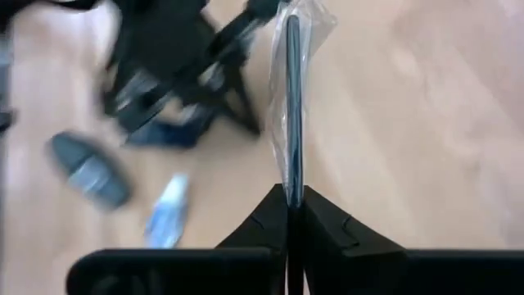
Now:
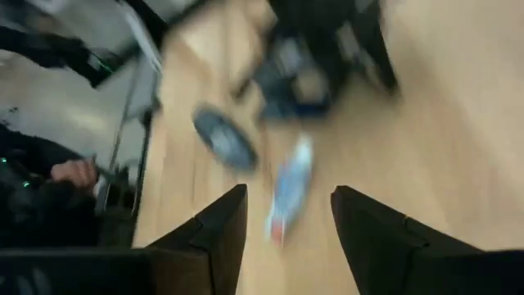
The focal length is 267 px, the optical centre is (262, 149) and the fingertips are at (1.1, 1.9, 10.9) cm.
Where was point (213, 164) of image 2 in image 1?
[84, 207]
